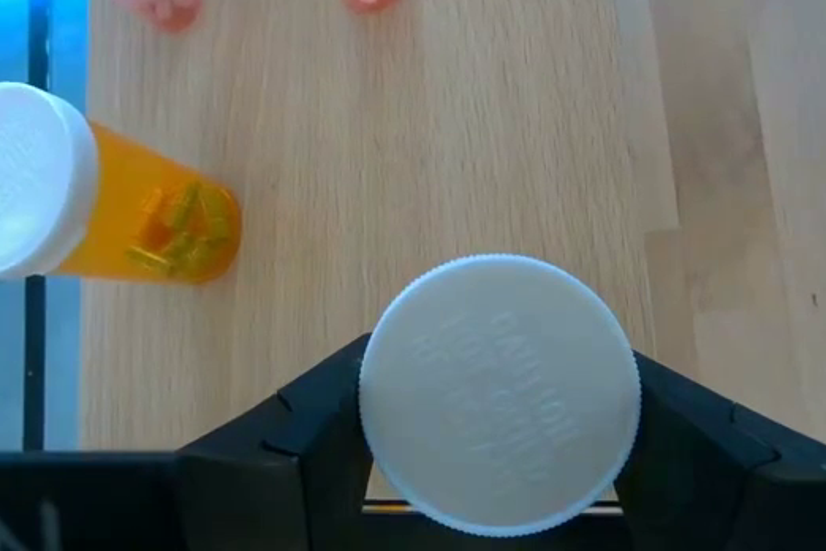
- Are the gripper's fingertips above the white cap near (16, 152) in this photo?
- No.
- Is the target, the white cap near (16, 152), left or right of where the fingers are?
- Left.
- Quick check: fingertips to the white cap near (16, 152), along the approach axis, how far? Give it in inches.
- 1.1 inches.
